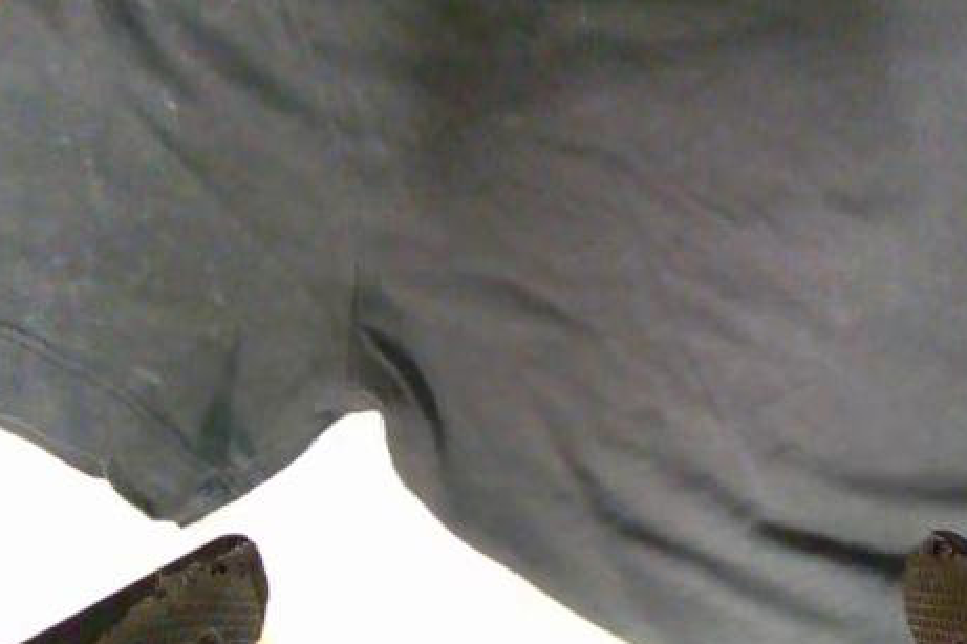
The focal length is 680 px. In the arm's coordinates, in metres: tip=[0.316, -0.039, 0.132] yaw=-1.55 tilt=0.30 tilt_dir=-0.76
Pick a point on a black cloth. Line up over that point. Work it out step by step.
Black cloth: pixel (747, 235)
Going straight down, the gripper lands at: (494, 328)
Offset right in the picture ≈ 0.090 m
Offset up in the picture ≈ 0.030 m
Picture right, in the arm's axes = (cos(yaw), sin(yaw)) = (cos(-1.55), sin(-1.55)) = (0.021, -1.000)
Picture up, in the arm's axes = (-sin(yaw), cos(yaw)) = (1.000, 0.021)
Move = offset right × picture right + offset up × picture up = 0.090 × (0.021, -1.000) + 0.030 × (1.000, 0.021) = (0.032, -0.089) m
Goal = tip + move = (0.316, -0.039) + (0.032, -0.089) = (0.348, -0.128) m
Length of the move = √(0.032² + (-0.089)²) = 0.095 m
Lined up before moving (within 0.02 m)? 0.095 ≥ 0.02, so no
